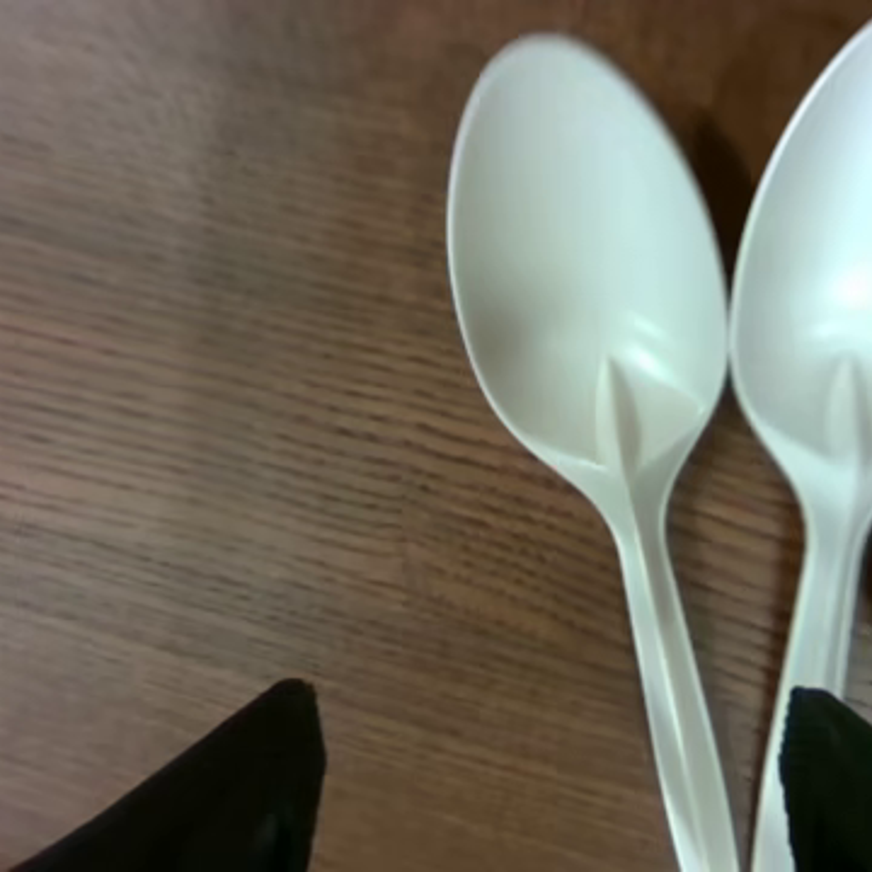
Turn this picture upside down. Is the white handle @ (834, 553) then on the right or left of the spoon @ (587, 270)? -> Left
To separate the spoon @ (587, 270) from the white handle @ (834, 553) by inserting the gripper between them, on which side of the white handle @ (834, 553) does it enter in the image, left or right? -> Left
